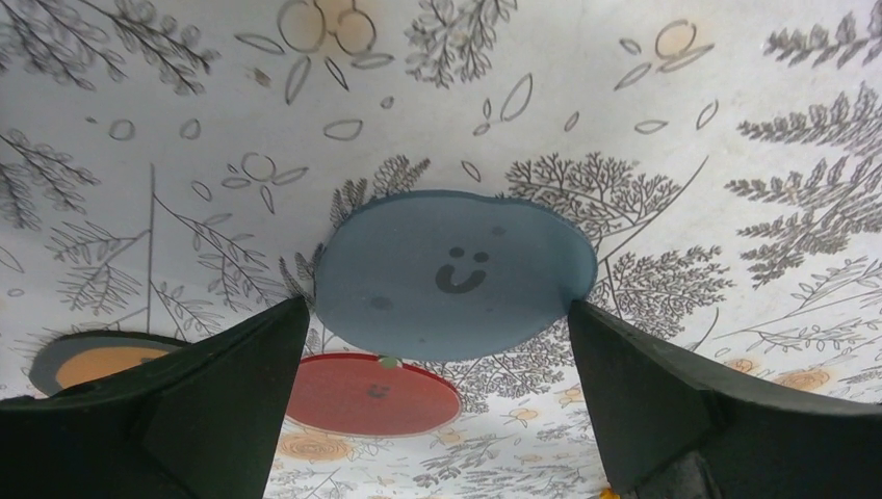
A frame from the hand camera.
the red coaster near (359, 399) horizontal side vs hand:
left
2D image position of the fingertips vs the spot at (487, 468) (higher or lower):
higher
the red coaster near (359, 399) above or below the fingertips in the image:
below
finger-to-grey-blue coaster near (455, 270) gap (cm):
2.1
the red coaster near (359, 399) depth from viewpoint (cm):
19.9
